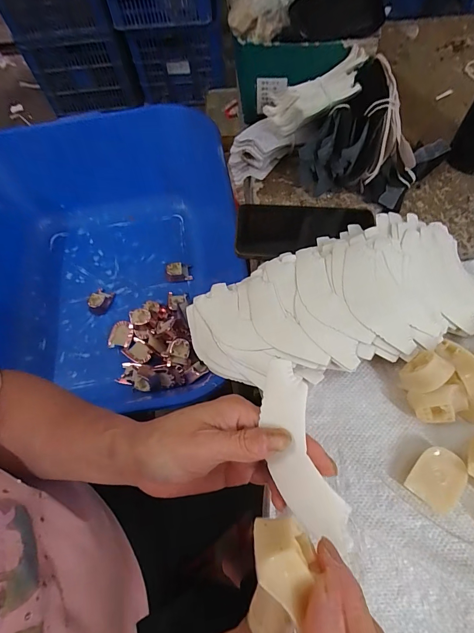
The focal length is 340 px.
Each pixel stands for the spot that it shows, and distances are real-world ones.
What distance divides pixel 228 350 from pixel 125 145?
57.1 cm

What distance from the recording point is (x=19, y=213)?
29.04 inches

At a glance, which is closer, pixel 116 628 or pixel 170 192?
pixel 116 628

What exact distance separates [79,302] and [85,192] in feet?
0.796

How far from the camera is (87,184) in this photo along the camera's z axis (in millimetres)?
757

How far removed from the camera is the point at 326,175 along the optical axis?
432mm

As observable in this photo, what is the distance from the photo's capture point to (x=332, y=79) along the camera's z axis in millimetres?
436

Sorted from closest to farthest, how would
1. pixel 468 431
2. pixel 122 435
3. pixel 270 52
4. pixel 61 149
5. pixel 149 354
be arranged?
pixel 122 435 < pixel 468 431 < pixel 270 52 < pixel 149 354 < pixel 61 149

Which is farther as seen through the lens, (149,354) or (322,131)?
(149,354)

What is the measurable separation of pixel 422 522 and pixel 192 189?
699 millimetres

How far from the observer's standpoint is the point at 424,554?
24.0 centimetres

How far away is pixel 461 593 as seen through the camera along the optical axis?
0.225 m

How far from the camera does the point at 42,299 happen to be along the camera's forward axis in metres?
0.717

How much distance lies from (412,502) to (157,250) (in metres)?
0.650

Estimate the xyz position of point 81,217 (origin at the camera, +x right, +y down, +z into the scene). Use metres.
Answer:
(-0.338, -0.211, 0.780)

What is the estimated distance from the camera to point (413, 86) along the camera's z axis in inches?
21.47

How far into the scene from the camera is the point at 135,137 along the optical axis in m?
0.704

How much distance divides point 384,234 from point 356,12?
1.000 feet

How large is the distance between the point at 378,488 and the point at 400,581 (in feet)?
0.219

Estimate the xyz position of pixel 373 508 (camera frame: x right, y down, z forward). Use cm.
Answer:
(11.4, 16.0, 26.1)

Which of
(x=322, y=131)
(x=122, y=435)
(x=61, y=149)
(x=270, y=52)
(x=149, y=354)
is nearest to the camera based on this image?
(x=122, y=435)

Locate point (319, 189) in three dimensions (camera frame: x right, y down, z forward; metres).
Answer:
(0.107, -0.160, 0.444)
